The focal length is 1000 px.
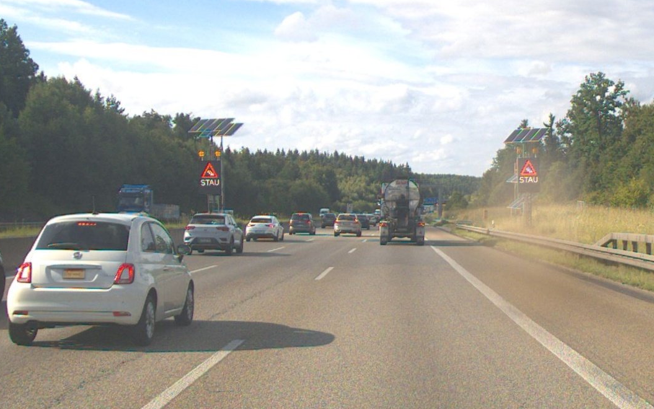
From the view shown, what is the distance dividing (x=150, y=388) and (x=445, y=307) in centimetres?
959

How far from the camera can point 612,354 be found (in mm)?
11447

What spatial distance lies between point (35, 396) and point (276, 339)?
14.8ft

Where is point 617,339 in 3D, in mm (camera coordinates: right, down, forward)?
(3776, 1683, 12730)

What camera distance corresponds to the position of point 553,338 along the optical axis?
517 inches

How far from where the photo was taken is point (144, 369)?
10.7 m

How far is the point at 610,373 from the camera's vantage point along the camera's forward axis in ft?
32.8

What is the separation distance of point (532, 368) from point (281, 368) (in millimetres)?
2662

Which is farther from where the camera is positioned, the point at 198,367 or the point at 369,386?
the point at 198,367

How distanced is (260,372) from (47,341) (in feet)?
8.49

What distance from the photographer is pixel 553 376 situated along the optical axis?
389 inches

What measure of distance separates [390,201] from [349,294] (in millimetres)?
33335

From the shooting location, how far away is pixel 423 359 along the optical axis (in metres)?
11.1

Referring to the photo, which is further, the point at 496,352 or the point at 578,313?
the point at 578,313

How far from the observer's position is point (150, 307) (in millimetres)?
11855

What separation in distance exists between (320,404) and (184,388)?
1.58 meters

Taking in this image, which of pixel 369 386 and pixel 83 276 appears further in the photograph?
pixel 83 276

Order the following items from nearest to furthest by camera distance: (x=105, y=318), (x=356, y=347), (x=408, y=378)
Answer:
(x=408, y=378) → (x=105, y=318) → (x=356, y=347)

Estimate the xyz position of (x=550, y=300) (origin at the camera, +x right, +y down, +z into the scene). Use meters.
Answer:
(4.42, 1.81, 19.47)

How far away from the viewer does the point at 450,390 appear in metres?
9.11

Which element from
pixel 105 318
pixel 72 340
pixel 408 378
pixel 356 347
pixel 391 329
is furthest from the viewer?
pixel 391 329

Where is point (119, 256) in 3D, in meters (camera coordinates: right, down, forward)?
(-2.27, 0.55, 11.26)

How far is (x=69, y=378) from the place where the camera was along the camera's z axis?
33.5 ft
